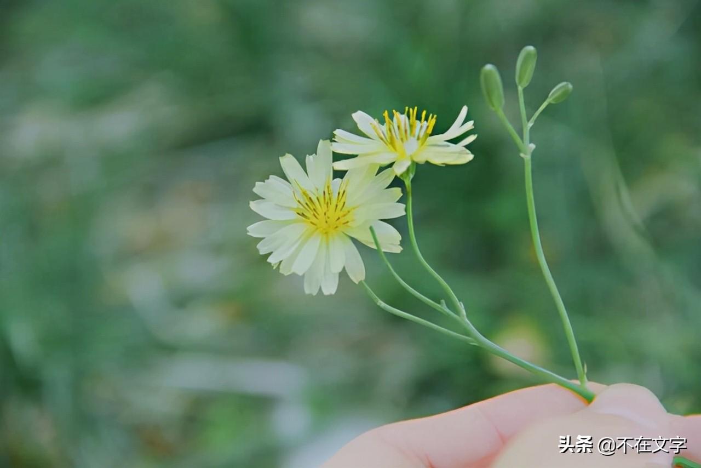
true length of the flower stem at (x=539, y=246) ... 48 mm
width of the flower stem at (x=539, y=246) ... 1 mm
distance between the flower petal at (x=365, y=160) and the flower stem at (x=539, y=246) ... 30 mm
